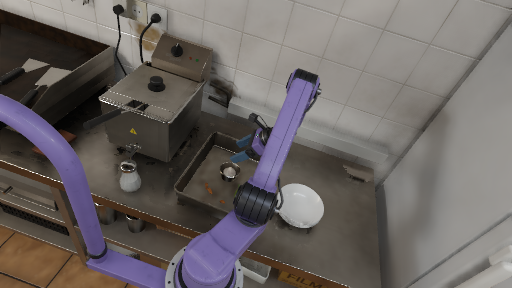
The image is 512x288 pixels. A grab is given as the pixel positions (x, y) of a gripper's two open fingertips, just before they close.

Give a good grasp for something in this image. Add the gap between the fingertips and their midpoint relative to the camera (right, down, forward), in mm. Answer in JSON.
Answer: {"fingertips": [[117, 172], [140, 169]], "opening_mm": 71, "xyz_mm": [-423, 90, 978]}

